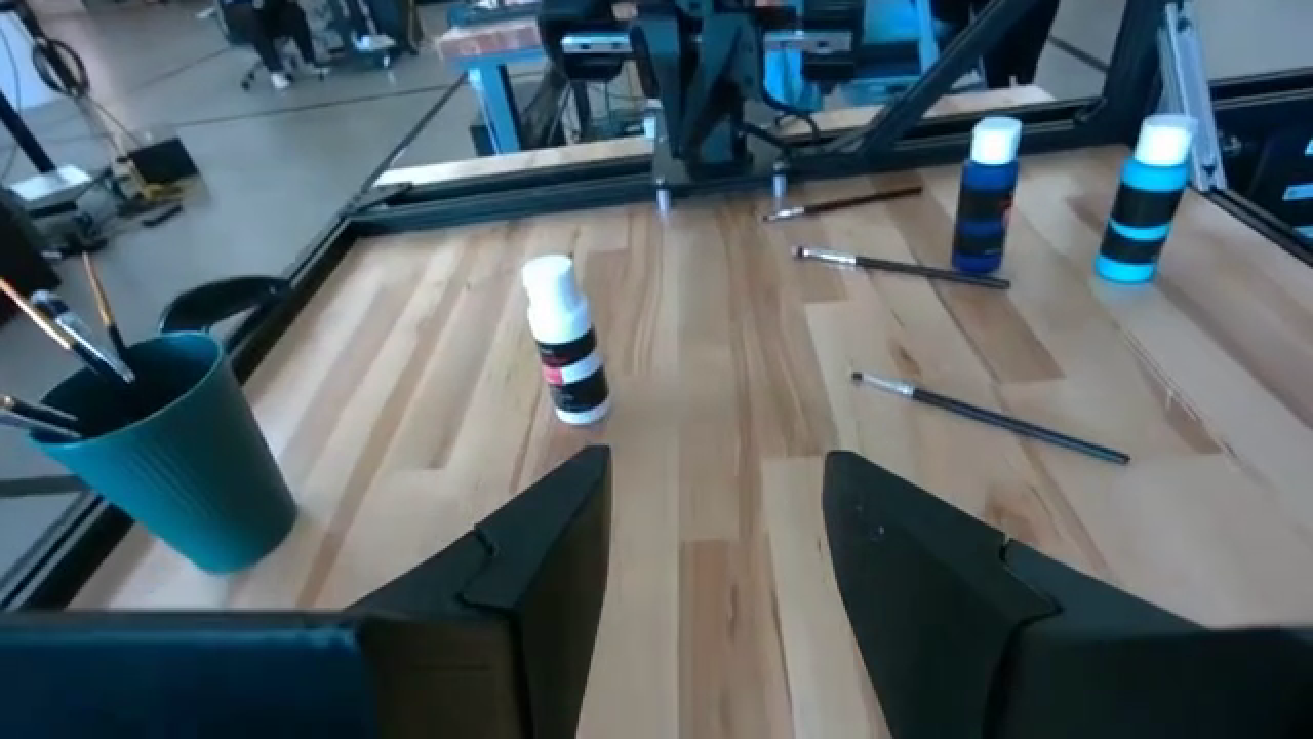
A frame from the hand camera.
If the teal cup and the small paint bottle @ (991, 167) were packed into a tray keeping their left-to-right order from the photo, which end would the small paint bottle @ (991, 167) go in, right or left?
right
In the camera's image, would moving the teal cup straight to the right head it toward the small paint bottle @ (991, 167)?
yes
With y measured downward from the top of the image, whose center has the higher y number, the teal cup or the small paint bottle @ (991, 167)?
the teal cup
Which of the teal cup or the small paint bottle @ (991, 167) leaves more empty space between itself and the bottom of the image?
the small paint bottle
